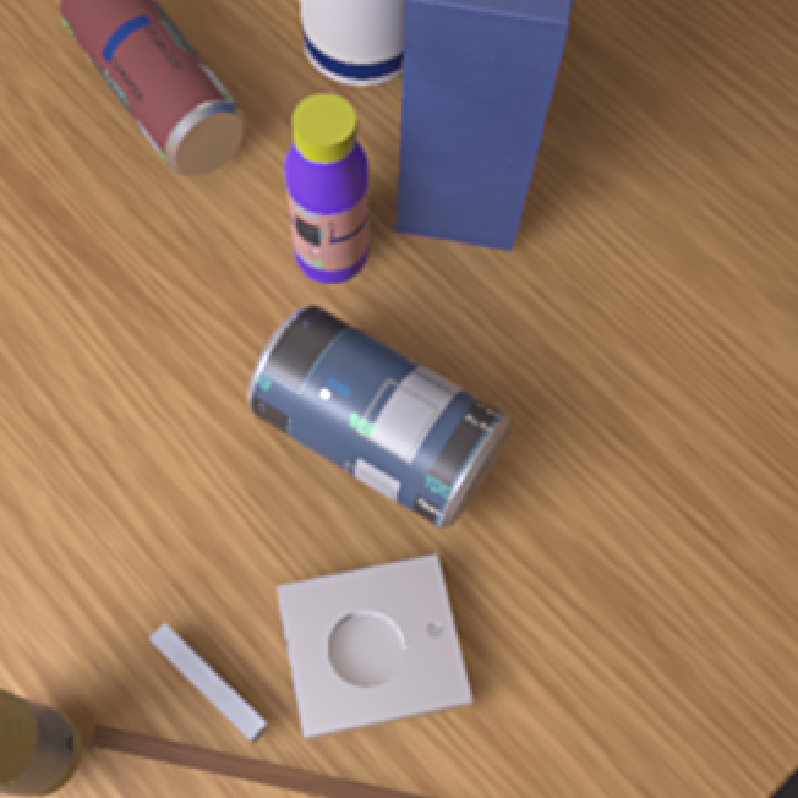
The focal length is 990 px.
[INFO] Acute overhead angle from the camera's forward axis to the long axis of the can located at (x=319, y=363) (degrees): 62
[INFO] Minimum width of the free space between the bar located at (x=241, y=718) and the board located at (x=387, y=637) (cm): 1.6
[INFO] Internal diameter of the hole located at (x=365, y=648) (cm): 3.8
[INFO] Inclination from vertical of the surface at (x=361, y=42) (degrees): 0
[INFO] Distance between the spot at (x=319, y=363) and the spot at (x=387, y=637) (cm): 13.9
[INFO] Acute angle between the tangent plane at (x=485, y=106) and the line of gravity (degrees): 0
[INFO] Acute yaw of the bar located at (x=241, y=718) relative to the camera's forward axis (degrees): 52
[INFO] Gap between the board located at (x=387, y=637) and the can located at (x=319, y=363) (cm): 1.3
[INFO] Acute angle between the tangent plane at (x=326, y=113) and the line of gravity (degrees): 90
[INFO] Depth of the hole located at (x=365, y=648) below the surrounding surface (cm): 0.9
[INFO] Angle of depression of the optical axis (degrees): 66
